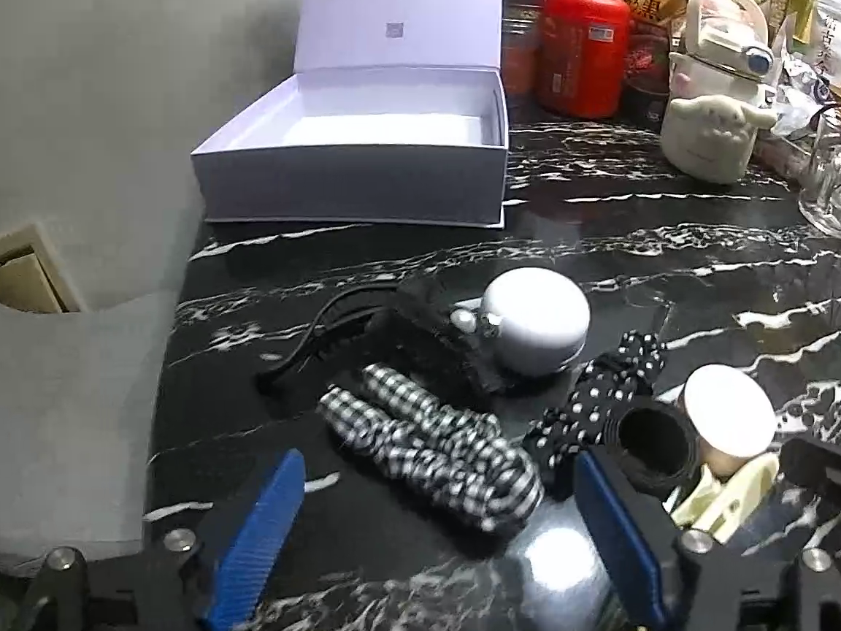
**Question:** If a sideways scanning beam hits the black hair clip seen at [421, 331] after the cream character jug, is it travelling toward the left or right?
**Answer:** Left.

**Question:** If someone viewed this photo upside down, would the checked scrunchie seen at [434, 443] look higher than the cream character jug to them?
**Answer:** Yes.

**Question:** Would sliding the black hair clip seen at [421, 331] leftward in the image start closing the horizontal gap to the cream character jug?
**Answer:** No.

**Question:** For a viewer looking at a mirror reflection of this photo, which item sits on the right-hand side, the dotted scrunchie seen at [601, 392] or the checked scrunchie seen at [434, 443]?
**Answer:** The checked scrunchie.

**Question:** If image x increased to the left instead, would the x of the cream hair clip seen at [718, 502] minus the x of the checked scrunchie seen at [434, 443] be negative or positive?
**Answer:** Negative.

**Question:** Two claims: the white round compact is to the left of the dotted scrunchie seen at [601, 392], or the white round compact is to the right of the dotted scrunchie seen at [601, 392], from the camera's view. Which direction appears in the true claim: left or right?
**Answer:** Right.

